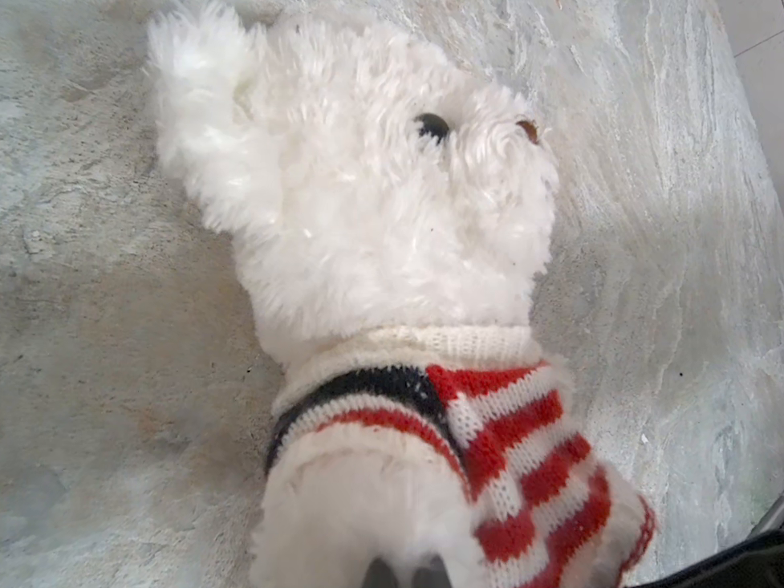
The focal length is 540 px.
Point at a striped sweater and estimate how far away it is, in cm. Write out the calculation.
Position in the image: (562, 521)
Edges: (347, 370), (622, 573)
Size in pixels = √((622 − 347)² + (573 − 370)²) = 342 px
True size ≈ 10.0 cm
Depth = focal length × true size ÷ size in pixels = 540 × 10.0 ÷ 342 = 15.8 cm
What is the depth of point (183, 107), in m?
0.138
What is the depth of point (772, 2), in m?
0.636
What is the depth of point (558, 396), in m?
0.175
